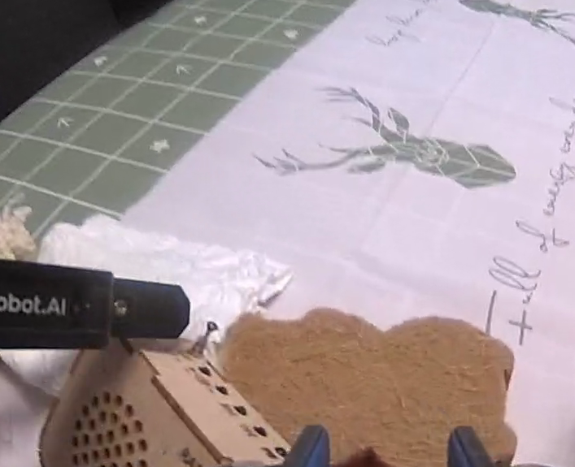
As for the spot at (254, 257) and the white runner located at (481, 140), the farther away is the white runner located at (481, 140).
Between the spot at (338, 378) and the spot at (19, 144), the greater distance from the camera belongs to the spot at (19, 144).
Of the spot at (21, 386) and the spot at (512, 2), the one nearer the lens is the spot at (21, 386).
